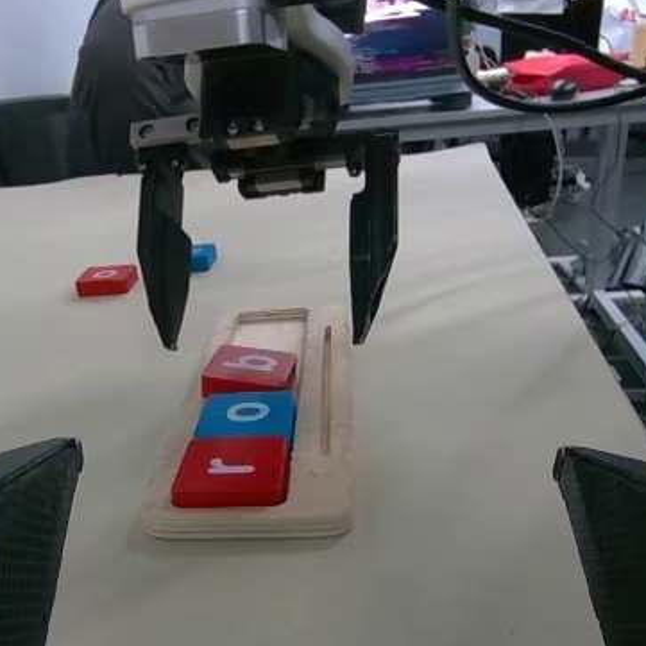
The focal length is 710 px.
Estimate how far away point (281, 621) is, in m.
0.178
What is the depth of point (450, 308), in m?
0.349
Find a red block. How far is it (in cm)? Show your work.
Location: (224, 473)
Edge pixels: (179, 472), (289, 472)
Apparent size = 289 - 179 = 110 px
Real size ≈ 3.4 cm
Depth = focal length × real size / apparent size = 710 × 3.4 / 110 = 21.9 cm
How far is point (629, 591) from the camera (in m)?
0.083
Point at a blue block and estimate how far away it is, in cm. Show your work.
Location: (231, 416)
Edge pixels: (202, 411), (293, 419)
Apparent size = √((293 - 202)² + (419 - 411)²) = 91 px
Real size ≈ 3.3 cm
Depth = focal length × real size / apparent size = 710 × 3.3 / 91 = 25.7 cm
